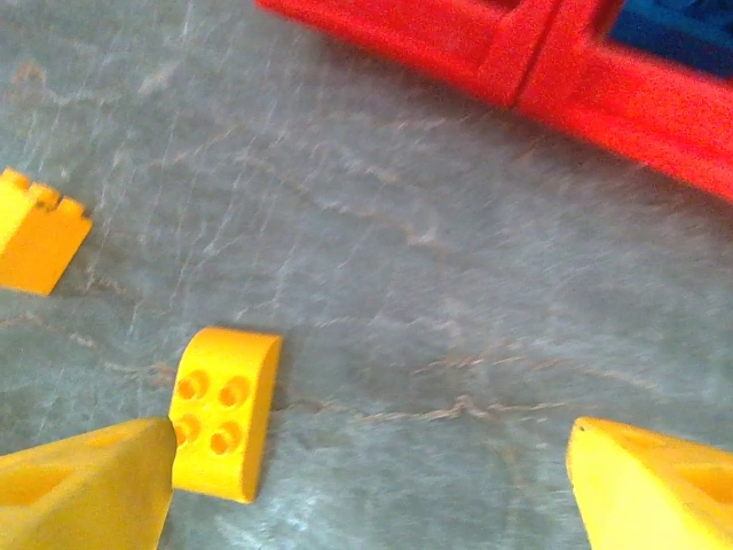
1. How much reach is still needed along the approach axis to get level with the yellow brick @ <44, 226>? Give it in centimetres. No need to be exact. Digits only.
11
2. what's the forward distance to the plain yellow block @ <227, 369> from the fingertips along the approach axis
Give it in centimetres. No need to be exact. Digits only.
6
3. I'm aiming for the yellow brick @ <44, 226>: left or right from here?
left
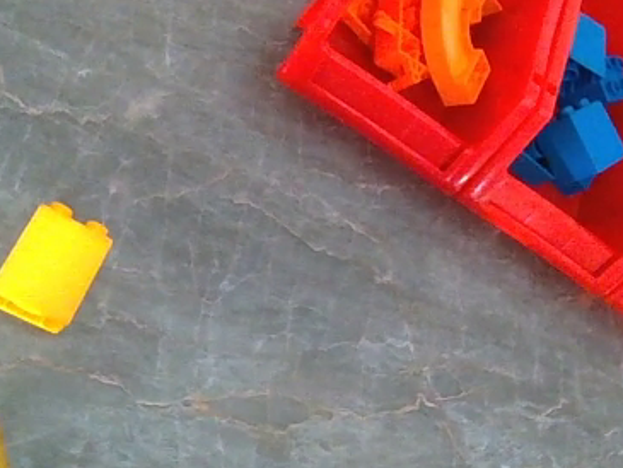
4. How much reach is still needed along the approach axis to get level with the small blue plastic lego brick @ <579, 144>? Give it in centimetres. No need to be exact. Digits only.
30
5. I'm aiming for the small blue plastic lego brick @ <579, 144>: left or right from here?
right
